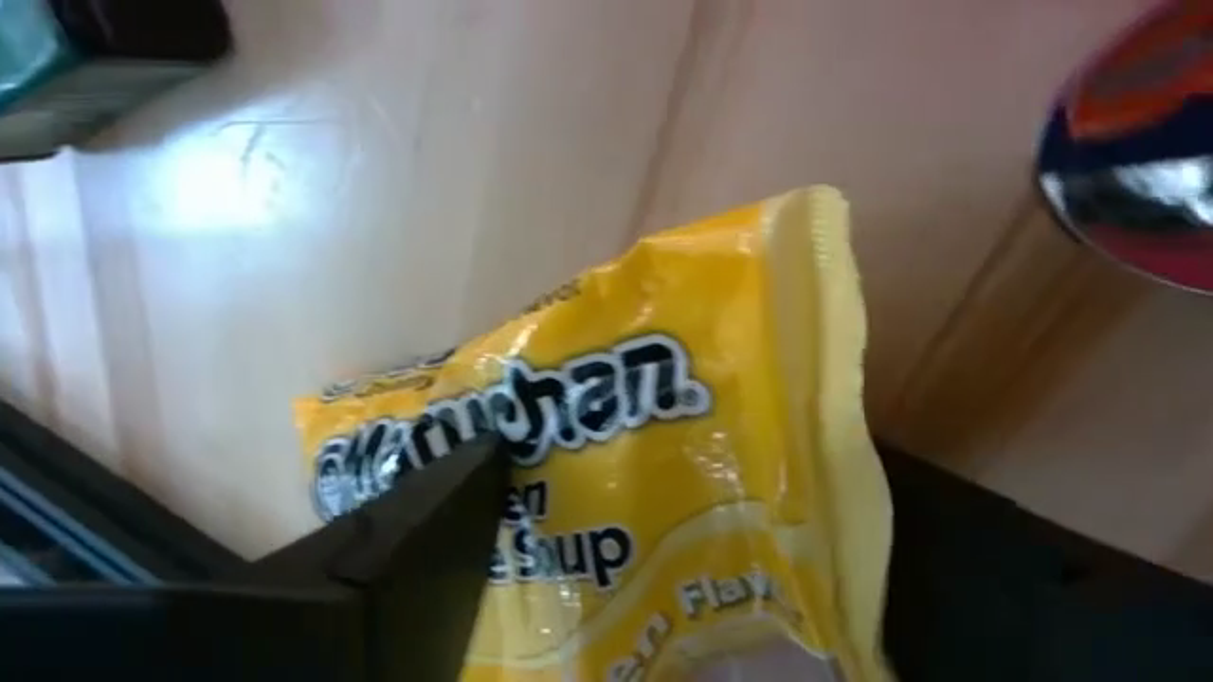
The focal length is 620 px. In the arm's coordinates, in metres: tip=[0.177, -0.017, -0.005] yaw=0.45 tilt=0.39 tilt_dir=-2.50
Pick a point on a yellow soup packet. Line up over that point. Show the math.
Yellow soup packet: at (626, 455)
Going straight down, the gripper lands at: (668, 454)
Gap right in the image ≈ 0.000 m
Gap up in the image ≈ 0.013 m
Image right, in the arm's axes = (cos(yaw), sin(yaw)) = (cos(0.45), sin(0.45)) = (0.900, 0.435)
Image up, in the arm's axes = (-sin(yaw), cos(yaw)) = (-0.435, 0.900)
Move = gap right · image right + gap up · image up = 0.000 · (0.900, 0.435) + 0.013 · (-0.435, 0.900) = (-0.006, 0.012) m
Target = tip + move = (0.177, -0.017) + (-0.006, 0.012) = (0.171, -0.005) m
Length of the move = √((-0.006)² + 0.012²) = 0.013 m
Already lined up (within 0.02 m)? 0.013 < 0.02, so yes
